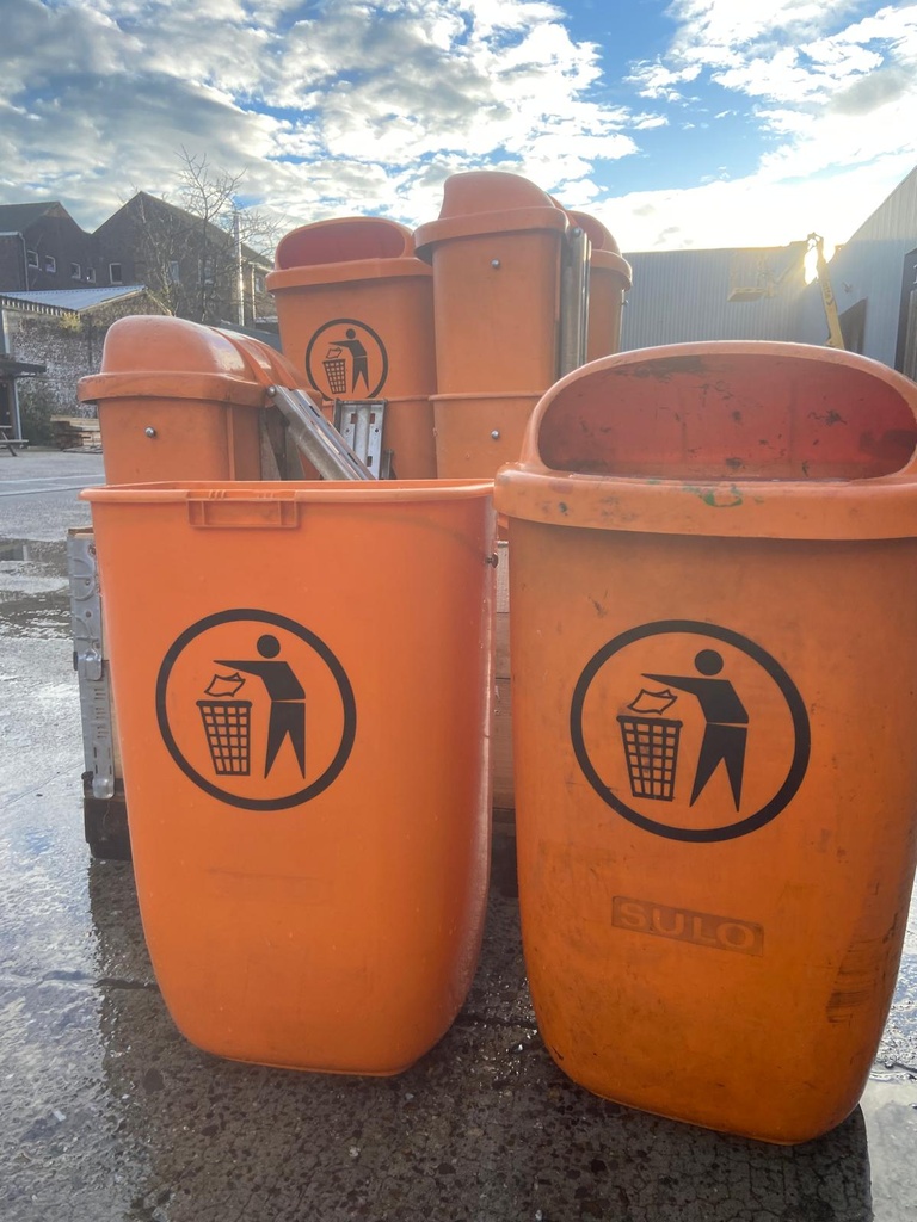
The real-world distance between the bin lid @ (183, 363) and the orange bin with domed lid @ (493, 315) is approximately 0.60m.
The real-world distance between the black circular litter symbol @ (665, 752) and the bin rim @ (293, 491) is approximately 0.41m.
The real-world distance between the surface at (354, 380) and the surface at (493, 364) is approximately 0.33m.
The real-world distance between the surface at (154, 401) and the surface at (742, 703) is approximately 1.11m.
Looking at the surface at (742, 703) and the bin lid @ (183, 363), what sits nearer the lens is the surface at (742, 703).
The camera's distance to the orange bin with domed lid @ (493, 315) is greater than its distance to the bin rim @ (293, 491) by 0.97m.
